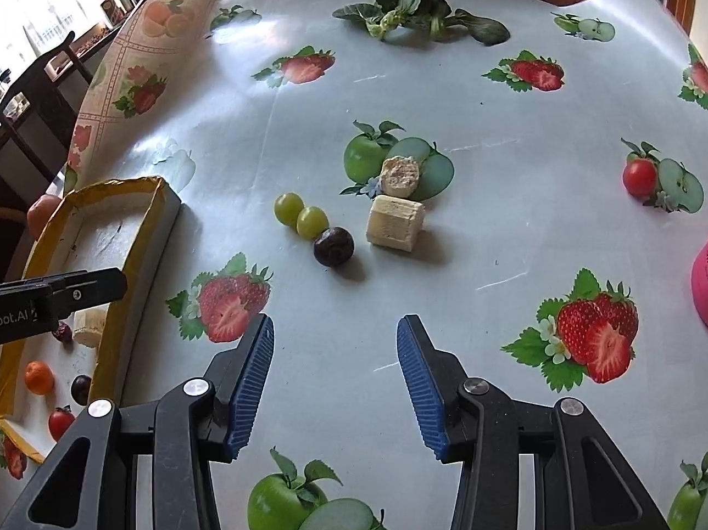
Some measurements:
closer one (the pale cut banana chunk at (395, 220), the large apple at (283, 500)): The large apple
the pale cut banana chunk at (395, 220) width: 1.3 inches
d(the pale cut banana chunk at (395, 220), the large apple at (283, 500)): 7.3 inches
